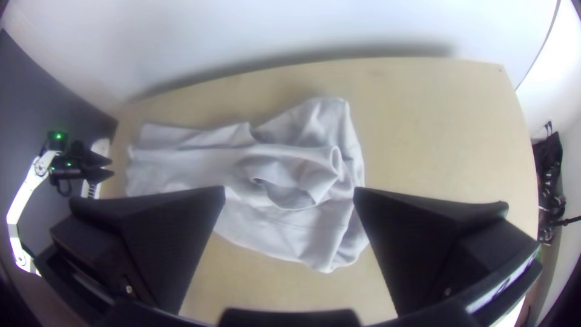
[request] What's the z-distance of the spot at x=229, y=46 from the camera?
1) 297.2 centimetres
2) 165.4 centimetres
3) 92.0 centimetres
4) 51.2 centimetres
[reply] 4) 51.2 centimetres
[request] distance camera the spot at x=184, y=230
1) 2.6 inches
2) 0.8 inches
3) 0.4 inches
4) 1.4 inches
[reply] 1) 2.6 inches
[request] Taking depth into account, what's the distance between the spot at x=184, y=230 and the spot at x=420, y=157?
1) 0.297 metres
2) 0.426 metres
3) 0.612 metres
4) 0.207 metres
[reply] 1) 0.297 metres
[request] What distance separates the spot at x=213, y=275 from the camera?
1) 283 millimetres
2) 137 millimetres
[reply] 1) 283 millimetres
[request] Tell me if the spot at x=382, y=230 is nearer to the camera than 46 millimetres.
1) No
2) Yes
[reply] 1) No
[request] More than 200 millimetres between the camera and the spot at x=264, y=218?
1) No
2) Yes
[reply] 2) Yes
